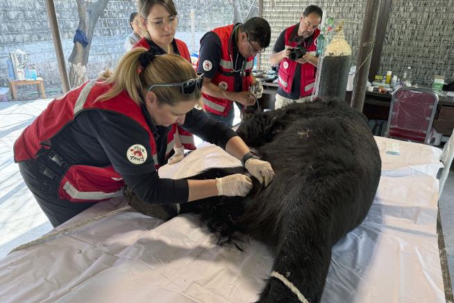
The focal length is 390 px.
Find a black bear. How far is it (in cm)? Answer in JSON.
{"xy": [298, 192], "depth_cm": 137.1}
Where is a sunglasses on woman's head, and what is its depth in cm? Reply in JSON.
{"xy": [184, 85], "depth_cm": 134.7}
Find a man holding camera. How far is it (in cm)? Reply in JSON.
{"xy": [297, 58], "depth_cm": 278.0}
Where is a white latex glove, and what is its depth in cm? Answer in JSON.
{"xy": [234, 185], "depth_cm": 152.7}
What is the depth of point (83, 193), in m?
1.624
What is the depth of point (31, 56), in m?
3.089
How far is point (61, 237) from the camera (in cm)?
149.6
